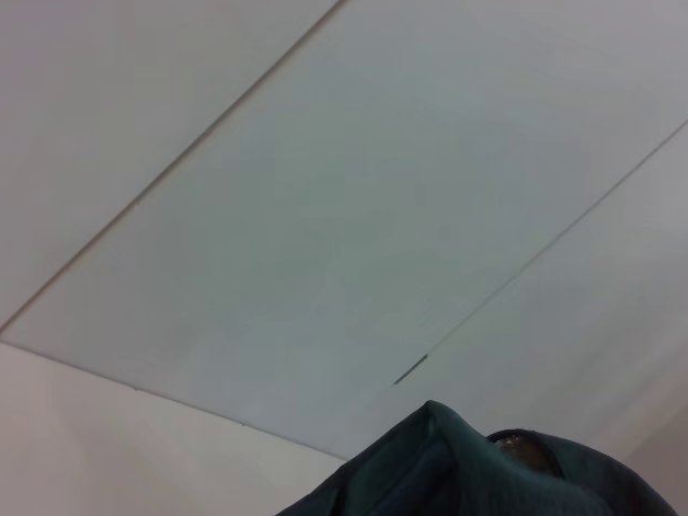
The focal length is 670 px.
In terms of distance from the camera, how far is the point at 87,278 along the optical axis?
0.380 m

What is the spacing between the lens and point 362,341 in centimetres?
58.3

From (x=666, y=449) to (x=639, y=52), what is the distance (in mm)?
1283

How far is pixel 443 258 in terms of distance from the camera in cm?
55.9

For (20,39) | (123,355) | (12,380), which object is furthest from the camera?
(123,355)

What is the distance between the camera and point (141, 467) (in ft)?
1.307

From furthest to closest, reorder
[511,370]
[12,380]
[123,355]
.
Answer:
[511,370] > [123,355] > [12,380]

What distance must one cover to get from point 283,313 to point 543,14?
271 millimetres

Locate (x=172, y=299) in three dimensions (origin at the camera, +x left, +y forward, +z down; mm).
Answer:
(110, 426, 27)

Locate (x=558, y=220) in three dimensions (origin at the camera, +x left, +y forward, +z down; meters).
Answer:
(-0.197, 0.620, -0.034)

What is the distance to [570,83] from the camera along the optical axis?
1.617 feet

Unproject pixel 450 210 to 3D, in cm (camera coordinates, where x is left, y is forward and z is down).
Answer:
(-8.3, 52.0, -3.7)

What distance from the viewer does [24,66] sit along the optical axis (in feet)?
0.944

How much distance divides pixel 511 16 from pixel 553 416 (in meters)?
0.749

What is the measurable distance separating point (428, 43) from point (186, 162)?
0.158 meters

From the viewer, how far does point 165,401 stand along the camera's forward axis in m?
0.486

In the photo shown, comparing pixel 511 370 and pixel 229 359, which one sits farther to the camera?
pixel 511 370

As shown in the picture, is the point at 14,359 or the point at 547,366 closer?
the point at 14,359

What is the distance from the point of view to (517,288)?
0.669m

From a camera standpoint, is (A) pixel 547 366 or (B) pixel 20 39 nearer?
(B) pixel 20 39

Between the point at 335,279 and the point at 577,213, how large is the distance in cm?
26.4

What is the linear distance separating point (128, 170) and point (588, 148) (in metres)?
0.386

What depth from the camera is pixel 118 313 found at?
41.0 cm
